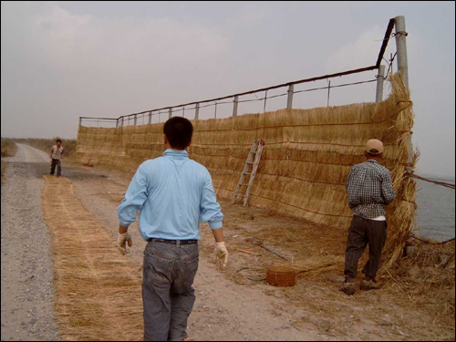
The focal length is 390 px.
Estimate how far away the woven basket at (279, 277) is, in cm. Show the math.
Endpoints: (265, 276), (296, 276)
Actual span ≈ 35.3 cm
Span in the image = 296 − 265 = 31 px
Distance = focal length × actual span / span in the image = 390 × 35.3 / 31 = 444.1 cm
